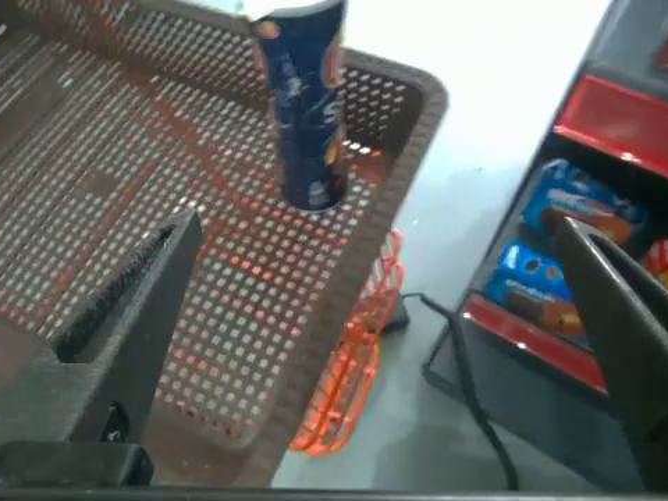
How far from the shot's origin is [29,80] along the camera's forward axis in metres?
0.493

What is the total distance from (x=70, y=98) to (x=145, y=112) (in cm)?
8.7

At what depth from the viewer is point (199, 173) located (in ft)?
1.435

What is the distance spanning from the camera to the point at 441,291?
1.179 meters

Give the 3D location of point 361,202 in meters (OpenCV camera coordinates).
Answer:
(0.025, -0.044, 0.414)

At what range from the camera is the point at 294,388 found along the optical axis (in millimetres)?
277

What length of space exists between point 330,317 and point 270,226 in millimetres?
145

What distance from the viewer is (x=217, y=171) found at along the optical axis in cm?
43.6

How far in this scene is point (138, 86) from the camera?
483 mm

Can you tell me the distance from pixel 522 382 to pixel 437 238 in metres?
0.434

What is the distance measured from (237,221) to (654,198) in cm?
55.6

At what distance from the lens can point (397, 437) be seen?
1.025 meters

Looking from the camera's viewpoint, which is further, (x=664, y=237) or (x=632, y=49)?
(x=664, y=237)

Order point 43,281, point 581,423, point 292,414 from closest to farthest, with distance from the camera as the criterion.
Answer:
1. point 292,414
2. point 43,281
3. point 581,423

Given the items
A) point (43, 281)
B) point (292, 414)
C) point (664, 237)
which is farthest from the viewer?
point (664, 237)

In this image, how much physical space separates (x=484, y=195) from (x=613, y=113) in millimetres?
1013

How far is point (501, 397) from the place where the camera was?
96.5 centimetres

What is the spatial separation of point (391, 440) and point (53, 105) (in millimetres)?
907

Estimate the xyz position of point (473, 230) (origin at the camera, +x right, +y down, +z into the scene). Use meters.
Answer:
(0.383, -0.055, 1.238)

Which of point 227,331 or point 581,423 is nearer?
point 227,331

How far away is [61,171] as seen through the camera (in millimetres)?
443

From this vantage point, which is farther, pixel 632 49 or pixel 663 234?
pixel 663 234

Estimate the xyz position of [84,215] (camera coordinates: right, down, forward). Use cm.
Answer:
(-23.1, -3.3, 42.1)
